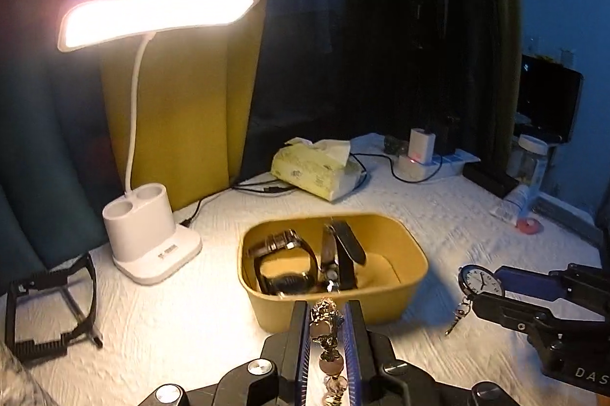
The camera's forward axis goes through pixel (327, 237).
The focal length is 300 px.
**how far is the lit white desk lamp from the camera along each axis (x right, y down, z forward)? give three numbers in centimeters.**
(-20.7, 2.3, 32.1)

**Assuming the axes x right, y down, z forward, what is the location of the tissue pack in centimeters relative to the camera?**
(-1.2, -8.6, 43.3)

